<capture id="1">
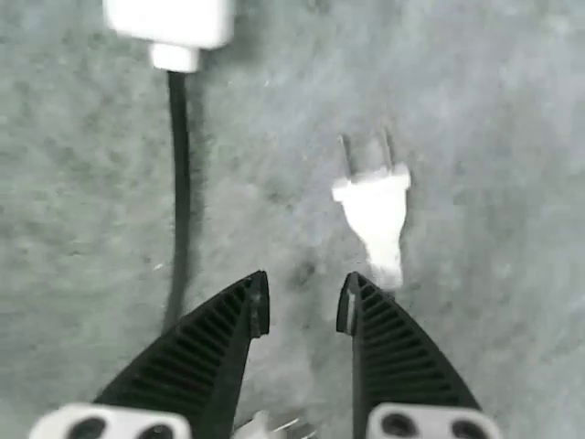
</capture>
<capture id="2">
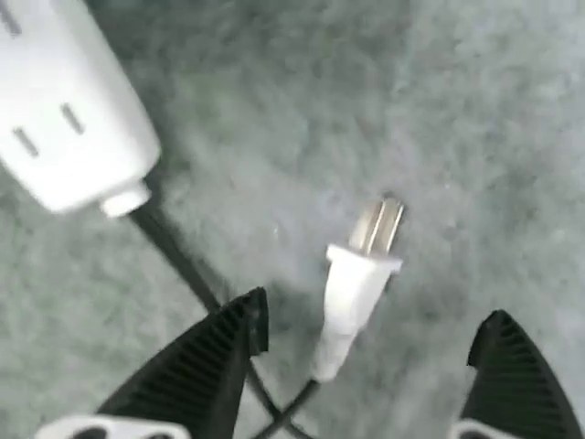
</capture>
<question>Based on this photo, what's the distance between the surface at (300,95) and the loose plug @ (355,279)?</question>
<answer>0.060 m.</answer>
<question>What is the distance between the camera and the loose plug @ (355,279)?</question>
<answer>0.134 m.</answer>
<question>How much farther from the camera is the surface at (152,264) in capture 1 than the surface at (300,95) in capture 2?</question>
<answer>0.042 m.</answer>
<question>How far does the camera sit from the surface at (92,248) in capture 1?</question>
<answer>0.154 m.</answer>
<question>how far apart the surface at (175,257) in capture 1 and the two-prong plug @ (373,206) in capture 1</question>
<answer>0.076 m.</answer>
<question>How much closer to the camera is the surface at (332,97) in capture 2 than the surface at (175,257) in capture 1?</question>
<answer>0.040 m.</answer>
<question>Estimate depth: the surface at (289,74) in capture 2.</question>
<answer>0.113 m.</answer>
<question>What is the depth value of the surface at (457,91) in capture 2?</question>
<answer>0.119 m.</answer>
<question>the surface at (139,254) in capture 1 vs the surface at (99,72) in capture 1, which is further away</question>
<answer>The surface at (139,254) in capture 1.</answer>
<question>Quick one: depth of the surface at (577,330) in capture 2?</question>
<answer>0.156 m.</answer>
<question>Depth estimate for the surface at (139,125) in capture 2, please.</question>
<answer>0.103 m.</answer>
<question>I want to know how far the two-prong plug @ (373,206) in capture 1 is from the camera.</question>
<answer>0.149 m.</answer>
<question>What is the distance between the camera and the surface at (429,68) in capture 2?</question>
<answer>0.116 m.</answer>
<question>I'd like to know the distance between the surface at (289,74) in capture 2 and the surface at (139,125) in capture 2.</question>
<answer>0.042 m.</answer>
